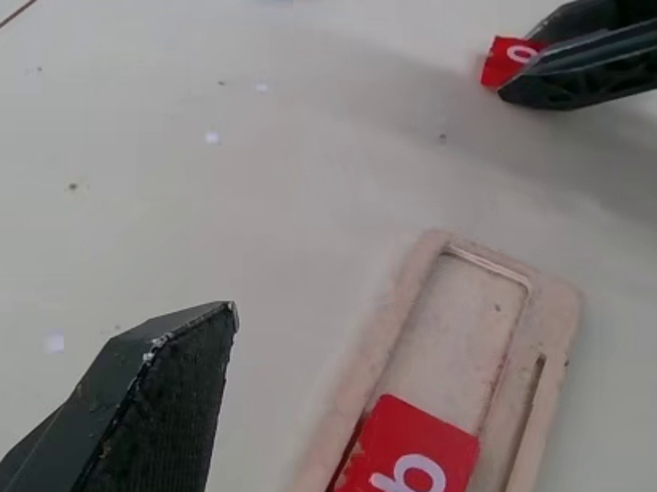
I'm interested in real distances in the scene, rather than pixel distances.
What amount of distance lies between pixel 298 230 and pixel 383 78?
87 millimetres

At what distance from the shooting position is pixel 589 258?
217 millimetres

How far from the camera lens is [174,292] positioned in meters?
0.191

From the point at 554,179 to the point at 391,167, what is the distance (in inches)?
2.53

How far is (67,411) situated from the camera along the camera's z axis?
6.9 centimetres

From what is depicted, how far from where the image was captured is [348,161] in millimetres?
231

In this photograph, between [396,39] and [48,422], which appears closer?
[48,422]

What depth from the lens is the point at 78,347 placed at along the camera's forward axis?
0.581 ft

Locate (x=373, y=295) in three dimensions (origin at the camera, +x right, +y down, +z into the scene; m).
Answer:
(0.014, 0.016, 0.198)

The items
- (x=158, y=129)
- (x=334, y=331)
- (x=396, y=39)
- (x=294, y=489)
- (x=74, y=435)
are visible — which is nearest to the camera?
(x=74, y=435)

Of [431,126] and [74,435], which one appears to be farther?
[431,126]

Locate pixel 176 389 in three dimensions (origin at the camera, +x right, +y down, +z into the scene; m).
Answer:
(-0.019, 0.018, 0.080)

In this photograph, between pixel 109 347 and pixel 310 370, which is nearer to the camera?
pixel 109 347

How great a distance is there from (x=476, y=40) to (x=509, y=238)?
11.1cm

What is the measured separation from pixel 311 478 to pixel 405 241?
0.086 metres

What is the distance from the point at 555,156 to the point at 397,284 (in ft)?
0.313

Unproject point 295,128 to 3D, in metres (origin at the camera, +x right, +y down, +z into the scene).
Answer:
(-0.012, -0.044, 0.239)

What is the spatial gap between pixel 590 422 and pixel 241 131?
0.154m

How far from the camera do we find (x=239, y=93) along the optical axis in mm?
246

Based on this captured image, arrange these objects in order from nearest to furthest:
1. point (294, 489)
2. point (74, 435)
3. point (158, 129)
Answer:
point (74, 435) < point (294, 489) < point (158, 129)

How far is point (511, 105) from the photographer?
26.1cm

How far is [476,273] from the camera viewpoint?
0.206 meters

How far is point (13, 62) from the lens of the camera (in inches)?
9.46
